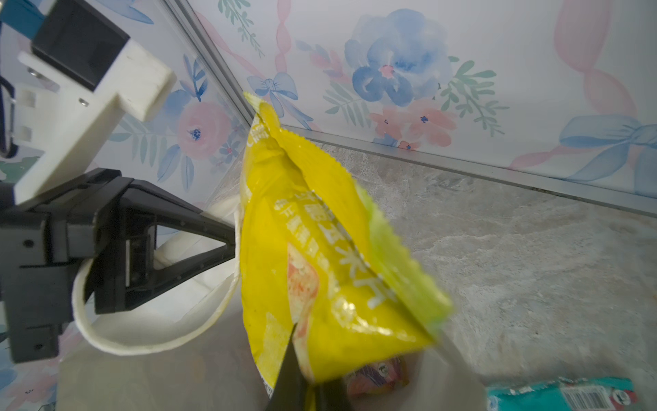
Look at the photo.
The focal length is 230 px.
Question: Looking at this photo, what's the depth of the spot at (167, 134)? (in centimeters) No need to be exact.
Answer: approximately 50 centimeters

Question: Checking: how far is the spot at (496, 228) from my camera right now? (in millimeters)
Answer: approximately 334 millimeters

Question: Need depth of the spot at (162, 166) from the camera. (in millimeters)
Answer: approximately 514 millimeters

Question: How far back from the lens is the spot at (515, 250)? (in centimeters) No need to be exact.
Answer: approximately 31 centimeters

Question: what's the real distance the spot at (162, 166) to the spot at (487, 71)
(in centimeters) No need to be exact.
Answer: approximately 60 centimeters

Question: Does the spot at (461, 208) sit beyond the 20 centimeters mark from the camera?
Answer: yes

